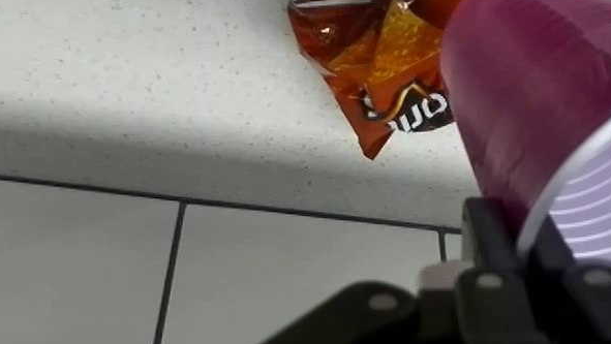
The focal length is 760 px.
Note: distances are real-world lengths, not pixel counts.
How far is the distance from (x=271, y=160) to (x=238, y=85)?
0.240ft

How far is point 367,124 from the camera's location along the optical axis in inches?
17.38

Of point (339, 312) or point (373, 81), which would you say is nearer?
point (339, 312)

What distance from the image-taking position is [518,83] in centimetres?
17.1

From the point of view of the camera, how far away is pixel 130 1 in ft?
1.452

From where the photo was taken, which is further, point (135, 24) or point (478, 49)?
point (135, 24)

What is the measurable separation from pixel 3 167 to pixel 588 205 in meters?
0.459

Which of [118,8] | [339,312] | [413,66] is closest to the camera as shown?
[339,312]

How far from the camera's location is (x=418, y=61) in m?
0.385

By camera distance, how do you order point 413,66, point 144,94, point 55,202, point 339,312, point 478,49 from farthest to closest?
point 55,202 → point 144,94 → point 413,66 → point 478,49 → point 339,312

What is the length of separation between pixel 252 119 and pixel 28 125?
6.02 inches

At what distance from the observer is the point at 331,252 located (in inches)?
22.15

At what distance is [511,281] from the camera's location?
0.126m

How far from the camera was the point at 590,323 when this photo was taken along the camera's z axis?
0.367 ft

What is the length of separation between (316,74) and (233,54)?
0.053 meters

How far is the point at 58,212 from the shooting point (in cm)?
56.1

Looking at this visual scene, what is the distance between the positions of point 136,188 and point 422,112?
24.9 centimetres

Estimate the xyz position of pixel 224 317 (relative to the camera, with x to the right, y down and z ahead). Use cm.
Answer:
(-5.4, 9.8, 51.6)

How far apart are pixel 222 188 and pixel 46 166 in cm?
12.6

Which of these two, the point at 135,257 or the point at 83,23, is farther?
the point at 135,257

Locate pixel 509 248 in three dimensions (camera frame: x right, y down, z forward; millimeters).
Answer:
(39, 15, 141)

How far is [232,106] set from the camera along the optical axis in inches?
19.67

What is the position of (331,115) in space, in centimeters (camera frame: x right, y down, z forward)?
(1.8, -3.8, 50.0)
